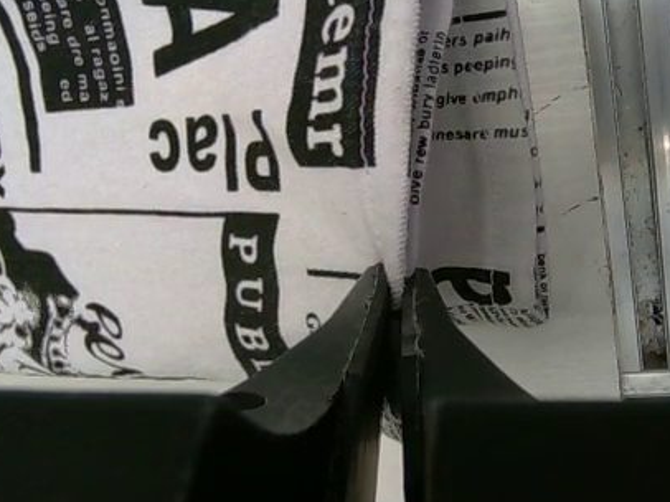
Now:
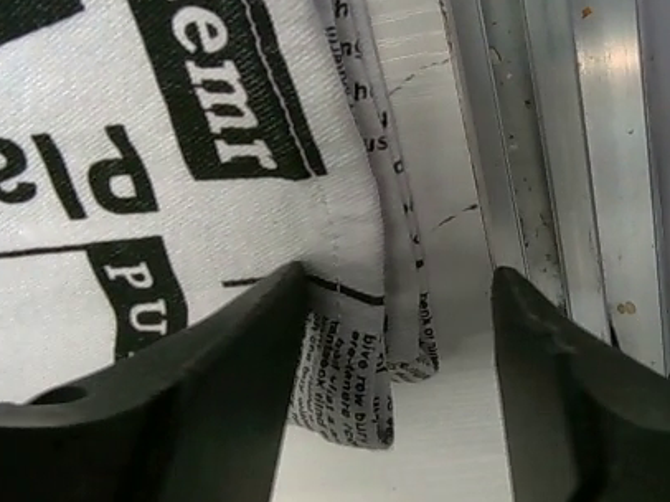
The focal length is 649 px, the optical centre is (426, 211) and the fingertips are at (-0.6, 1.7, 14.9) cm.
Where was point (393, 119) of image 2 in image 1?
[533, 117]
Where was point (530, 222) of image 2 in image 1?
[636, 225]
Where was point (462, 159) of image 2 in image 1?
[590, 160]
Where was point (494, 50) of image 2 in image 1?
[617, 87]
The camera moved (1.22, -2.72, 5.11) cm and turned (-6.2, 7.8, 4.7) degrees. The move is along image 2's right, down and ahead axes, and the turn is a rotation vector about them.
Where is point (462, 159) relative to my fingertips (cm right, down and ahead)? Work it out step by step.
Match in image 1: (590, 160)
Lens distortion: small
Corrected for the turn = (590, 160) rotated by (6.2, -7.8, -4.7) degrees = (493, 81)
Parallax in y = 81 − 159 = -78 px
Pixels from centre = 81 − 211 = -130 px
Depth = (focal length × move down − pixels from centre × move ahead) ÷ parallax = (649 × (-2.72) − (-130) × 5.11) ÷ (-78) = (-1765.28 − (-664.3)) ÷ (-78) = -1100.98 ÷ (-78) = 14.1 cm
Right of the camera = (x − centre x) × depth ÷ focal length = (462 − 426) × 14.1 ÷ 649 = 0.8 cm
Down from the camera = (y − centre y) × depth ÷ focal length = (159 − 211) × 14.1 ÷ 649 = -1.1 cm
Offset = (right, down, depth) − fingertips = (0.8, -1.1, 14.1) − (-0.6, 1.7, 14.9) = (1.4, -2.8, -0.8) cm
If I closed now, would that point be between the fingertips? no
